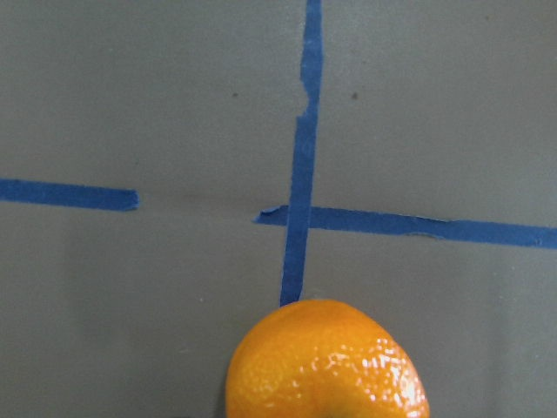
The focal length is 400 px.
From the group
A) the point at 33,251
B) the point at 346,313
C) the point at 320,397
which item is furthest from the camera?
the point at 33,251

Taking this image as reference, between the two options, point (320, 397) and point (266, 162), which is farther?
point (266, 162)

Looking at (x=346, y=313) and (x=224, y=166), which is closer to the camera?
(x=346, y=313)

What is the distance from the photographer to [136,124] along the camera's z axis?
0.180m

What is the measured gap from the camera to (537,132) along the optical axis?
0.621ft

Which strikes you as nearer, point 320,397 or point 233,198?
point 320,397

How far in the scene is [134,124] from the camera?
180mm

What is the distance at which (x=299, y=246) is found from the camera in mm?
183

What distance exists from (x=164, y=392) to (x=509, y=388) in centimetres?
15.8

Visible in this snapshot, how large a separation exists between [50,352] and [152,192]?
0.273ft

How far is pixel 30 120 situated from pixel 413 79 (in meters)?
0.174

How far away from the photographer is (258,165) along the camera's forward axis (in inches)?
7.19

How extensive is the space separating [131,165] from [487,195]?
16.4cm

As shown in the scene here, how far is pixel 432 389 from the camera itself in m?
0.185

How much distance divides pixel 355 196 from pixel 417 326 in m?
0.066

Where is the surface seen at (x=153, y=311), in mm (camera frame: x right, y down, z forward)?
(-56, 46, 179)

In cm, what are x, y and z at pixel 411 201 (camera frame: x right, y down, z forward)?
(6.1, -0.3, 18.6)

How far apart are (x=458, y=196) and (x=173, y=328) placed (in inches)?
5.63

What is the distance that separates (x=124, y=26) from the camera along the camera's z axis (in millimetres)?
181

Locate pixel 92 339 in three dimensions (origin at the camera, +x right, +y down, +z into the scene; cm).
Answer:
(-8.3, 5.8, 17.8)

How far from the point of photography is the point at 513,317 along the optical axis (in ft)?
0.614

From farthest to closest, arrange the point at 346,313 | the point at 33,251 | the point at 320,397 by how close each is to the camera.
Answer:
the point at 33,251 > the point at 346,313 > the point at 320,397

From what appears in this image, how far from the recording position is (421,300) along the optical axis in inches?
7.28
